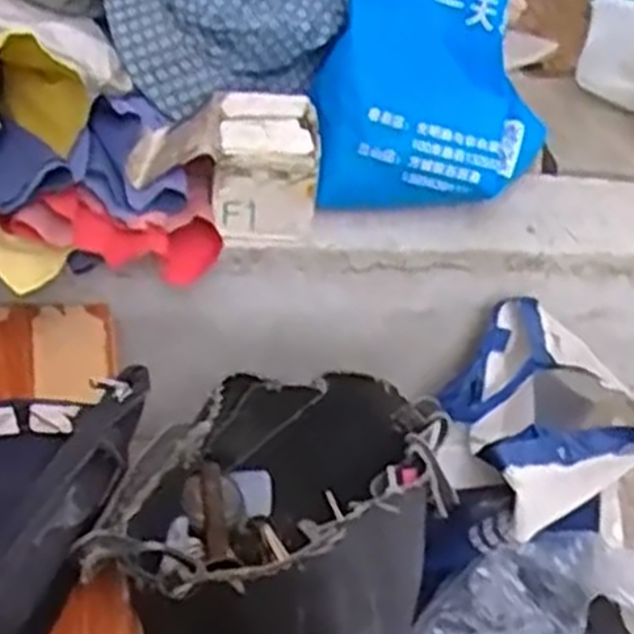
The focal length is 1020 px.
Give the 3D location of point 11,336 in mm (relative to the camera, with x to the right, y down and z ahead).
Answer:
(-313, 20, 1043)

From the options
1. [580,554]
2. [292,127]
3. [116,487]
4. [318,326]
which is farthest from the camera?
[318,326]

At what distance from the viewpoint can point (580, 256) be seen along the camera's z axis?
104.0 cm

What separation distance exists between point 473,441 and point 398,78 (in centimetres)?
36.2

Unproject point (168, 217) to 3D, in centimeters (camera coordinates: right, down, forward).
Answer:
(-14.2, -9.5, 97.6)

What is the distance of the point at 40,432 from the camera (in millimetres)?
800

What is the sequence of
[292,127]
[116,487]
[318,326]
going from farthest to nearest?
[318,326] > [292,127] > [116,487]

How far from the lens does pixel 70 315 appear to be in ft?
3.45

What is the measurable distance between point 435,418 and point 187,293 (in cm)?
30.6

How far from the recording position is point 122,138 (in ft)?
3.34

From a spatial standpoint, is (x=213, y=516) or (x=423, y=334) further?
(x=423, y=334)

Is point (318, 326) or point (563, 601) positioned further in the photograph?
point (318, 326)

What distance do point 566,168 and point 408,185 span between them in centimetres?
25.4

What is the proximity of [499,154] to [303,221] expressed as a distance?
0.20m

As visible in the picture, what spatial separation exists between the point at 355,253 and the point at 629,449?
12.75 inches

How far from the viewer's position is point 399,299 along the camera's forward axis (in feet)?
3.49

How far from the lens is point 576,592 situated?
2.961ft

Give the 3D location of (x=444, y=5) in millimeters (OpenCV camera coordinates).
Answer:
(118, -289, 949)

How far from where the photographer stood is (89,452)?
739 mm

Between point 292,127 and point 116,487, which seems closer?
point 116,487

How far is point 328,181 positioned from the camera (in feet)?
3.22

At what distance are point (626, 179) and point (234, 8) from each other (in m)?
0.48

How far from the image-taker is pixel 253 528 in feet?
3.36
